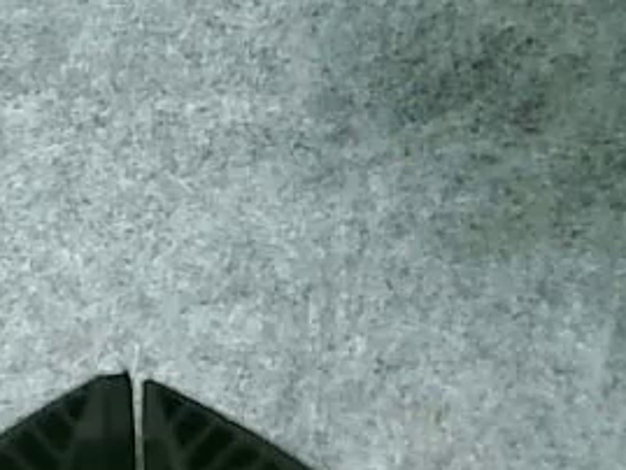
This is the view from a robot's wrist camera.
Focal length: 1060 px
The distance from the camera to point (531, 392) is 18 centimeters.
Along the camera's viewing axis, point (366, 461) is 18 centimeters out.
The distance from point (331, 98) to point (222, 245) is 3 centimeters.
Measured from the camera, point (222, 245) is 17 centimeters away.
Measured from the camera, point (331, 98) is 17 centimeters away.
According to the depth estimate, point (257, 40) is 16 centimeters from the camera.
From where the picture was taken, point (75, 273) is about 18 centimeters away.
